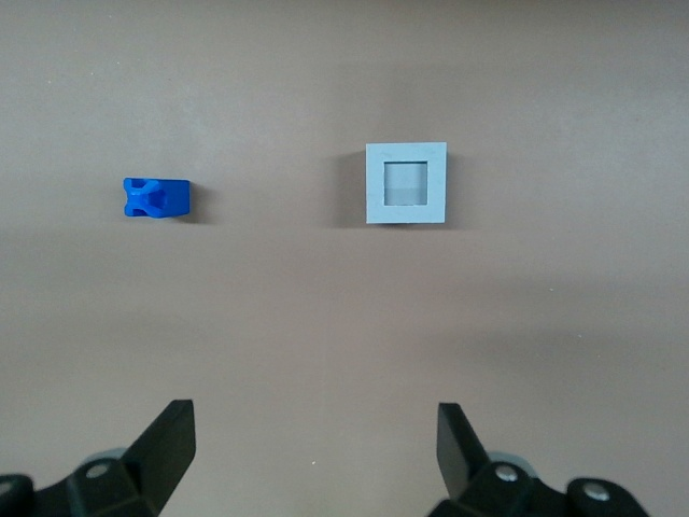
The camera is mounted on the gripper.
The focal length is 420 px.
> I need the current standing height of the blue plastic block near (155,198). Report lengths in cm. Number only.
8.9
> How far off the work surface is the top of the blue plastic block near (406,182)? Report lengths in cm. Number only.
8.3
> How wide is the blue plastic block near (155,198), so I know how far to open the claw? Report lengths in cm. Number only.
4.7
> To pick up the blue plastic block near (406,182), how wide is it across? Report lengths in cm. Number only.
9.2
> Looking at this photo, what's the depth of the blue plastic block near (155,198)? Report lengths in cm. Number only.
50.2
